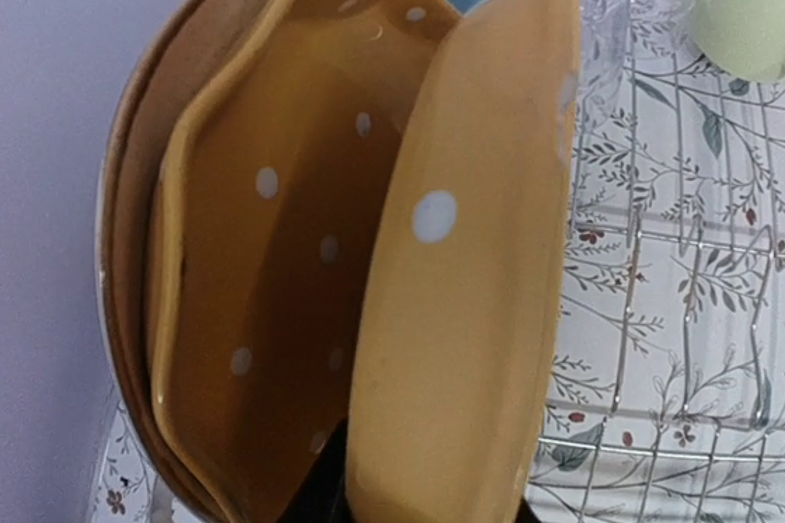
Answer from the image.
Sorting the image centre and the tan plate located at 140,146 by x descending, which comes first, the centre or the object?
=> the centre
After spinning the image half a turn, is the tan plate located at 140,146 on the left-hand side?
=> no
